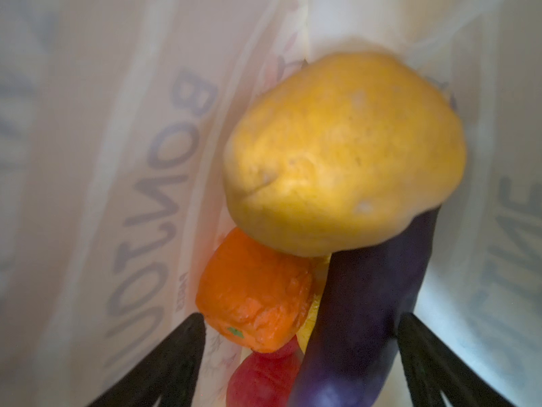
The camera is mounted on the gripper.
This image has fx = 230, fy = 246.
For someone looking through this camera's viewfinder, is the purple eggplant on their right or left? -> Right
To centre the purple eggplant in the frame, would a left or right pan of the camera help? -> Right
